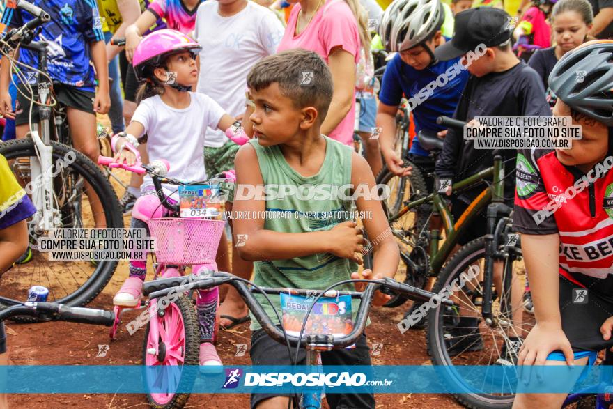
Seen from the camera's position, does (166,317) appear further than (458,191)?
No

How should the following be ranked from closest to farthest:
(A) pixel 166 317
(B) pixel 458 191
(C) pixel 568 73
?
(C) pixel 568 73 < (A) pixel 166 317 < (B) pixel 458 191

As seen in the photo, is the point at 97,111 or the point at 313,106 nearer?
the point at 313,106

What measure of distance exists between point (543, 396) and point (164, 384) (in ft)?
7.15

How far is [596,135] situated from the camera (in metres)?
2.58

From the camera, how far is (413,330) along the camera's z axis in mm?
5406

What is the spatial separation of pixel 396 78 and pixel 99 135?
2502mm

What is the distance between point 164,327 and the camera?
13.1 feet

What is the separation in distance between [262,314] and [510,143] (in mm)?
2655

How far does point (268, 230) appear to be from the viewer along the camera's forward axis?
8.82ft

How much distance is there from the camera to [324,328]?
7.70 ft

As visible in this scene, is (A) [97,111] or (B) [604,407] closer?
(B) [604,407]

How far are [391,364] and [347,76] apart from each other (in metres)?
1.98

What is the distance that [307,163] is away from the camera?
287 centimetres

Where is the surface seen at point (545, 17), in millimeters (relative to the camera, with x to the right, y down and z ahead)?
(2778, -2175, 8180)

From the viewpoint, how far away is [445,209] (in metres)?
4.95

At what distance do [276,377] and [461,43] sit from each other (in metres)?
3.04

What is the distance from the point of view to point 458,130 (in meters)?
4.72

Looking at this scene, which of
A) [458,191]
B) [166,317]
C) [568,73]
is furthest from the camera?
[458,191]

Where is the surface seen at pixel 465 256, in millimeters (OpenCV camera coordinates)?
(997, 323, 4414)

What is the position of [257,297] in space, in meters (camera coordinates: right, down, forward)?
(-0.19, 0.37, 2.77)

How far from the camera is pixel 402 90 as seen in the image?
17.5 feet

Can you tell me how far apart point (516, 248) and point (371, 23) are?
3434mm
